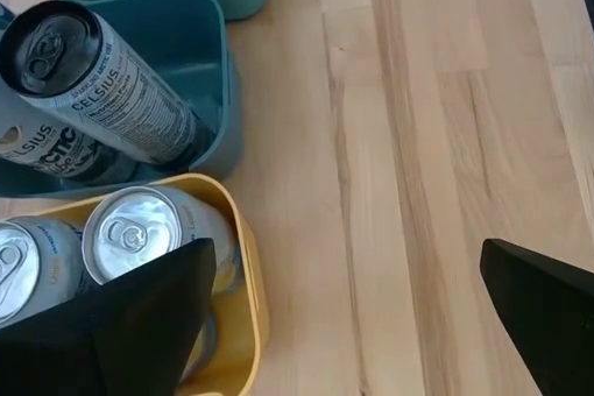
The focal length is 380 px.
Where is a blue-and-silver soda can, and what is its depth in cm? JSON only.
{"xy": [71, 68], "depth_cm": 18.3}
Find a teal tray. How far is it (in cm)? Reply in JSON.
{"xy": [175, 34], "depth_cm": 31.8}
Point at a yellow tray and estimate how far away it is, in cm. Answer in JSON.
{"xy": [224, 379], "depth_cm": 27.9}
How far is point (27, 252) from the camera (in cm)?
20.0
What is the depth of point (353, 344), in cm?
28.5
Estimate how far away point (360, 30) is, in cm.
34.5
